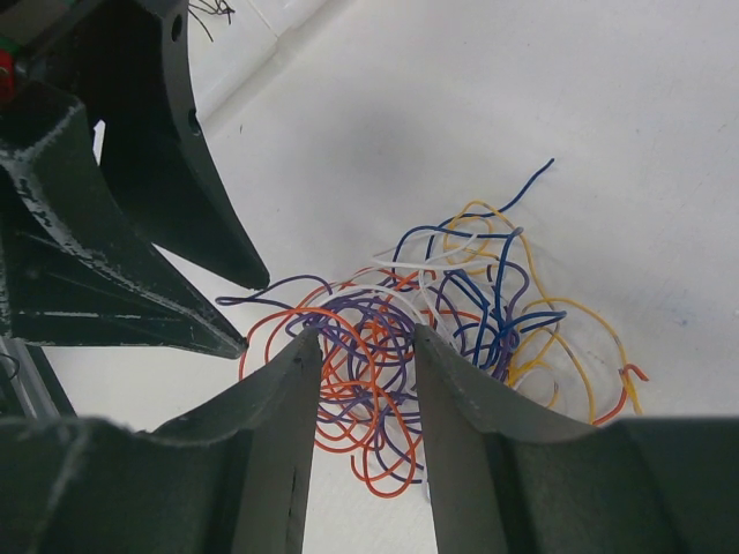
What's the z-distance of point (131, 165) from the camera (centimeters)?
About 16.3 centimeters

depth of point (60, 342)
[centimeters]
About 15.4 centimeters

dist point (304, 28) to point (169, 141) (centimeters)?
About 23.7 centimeters

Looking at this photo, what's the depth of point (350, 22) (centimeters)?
About 33.0 centimeters

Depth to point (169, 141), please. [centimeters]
About 15.7 centimeters

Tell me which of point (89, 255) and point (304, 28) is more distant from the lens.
Point (304, 28)

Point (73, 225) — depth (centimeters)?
About 11.5 centimeters

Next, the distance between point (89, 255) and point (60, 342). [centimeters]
About 4.7 centimeters

